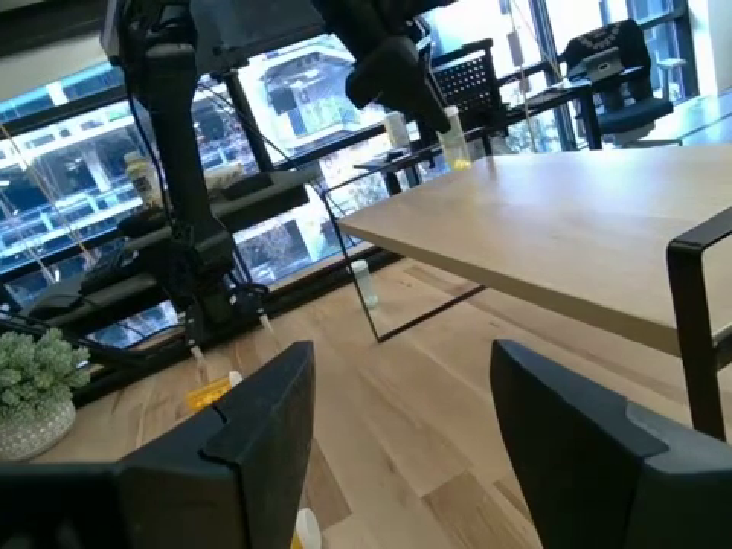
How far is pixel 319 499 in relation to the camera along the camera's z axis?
36.1cm

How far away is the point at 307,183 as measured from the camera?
114.7 cm

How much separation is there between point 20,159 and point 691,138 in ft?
15.414

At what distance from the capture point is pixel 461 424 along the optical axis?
1.270 ft

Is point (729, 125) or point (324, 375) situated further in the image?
point (729, 125)

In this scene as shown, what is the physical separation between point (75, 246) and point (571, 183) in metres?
3.852

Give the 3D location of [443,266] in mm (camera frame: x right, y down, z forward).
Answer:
(49, -5, 313)

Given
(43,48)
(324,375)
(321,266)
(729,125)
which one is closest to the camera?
(324,375)

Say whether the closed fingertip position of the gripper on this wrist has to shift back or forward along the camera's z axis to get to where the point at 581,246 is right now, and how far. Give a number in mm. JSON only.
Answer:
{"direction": "forward", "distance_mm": 145}

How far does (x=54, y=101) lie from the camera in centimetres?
330.8

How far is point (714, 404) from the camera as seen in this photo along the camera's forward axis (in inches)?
6.38

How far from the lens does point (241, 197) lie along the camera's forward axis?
1.121 metres

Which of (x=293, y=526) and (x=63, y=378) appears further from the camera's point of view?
(x=63, y=378)

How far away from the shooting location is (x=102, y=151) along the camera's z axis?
342.9 cm

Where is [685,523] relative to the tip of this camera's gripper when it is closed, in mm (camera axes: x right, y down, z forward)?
(24, 8, -58)

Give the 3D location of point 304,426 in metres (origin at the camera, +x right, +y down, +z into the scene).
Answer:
(-0.011, 0.028, 0.091)

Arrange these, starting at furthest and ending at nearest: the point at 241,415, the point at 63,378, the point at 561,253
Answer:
the point at 63,378, the point at 561,253, the point at 241,415

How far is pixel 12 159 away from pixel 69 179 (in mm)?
358

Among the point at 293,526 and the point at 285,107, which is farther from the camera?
the point at 285,107

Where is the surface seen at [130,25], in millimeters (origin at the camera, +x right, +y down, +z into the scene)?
(-257, -271, 531)

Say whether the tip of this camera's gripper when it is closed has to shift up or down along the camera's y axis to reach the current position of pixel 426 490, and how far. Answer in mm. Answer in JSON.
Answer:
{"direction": "down", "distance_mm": 129}

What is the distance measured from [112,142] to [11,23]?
91.2 cm

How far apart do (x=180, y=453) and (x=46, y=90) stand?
13.346 feet

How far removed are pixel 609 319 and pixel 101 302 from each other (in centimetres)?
104.3

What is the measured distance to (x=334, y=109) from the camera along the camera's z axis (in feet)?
11.816

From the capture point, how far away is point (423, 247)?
338mm

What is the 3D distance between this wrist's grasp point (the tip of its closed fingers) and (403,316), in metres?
0.500
